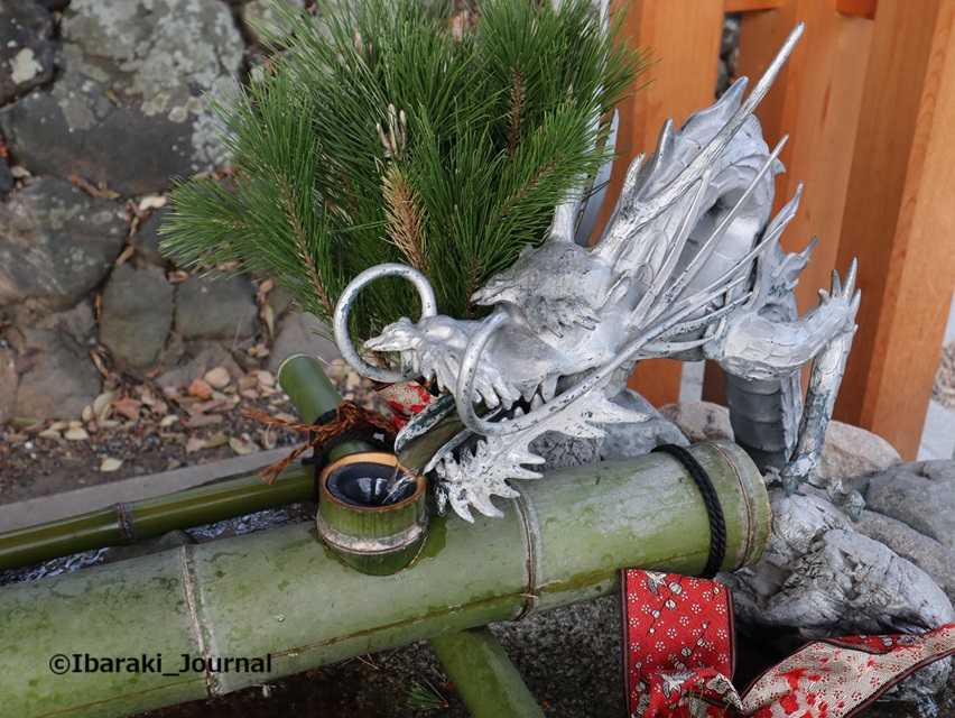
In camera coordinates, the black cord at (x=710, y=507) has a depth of 107 centimeters.
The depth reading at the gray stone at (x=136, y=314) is 205 centimeters.
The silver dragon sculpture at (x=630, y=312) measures 36 centimeters across.
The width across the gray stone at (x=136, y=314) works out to 11 centimeters.
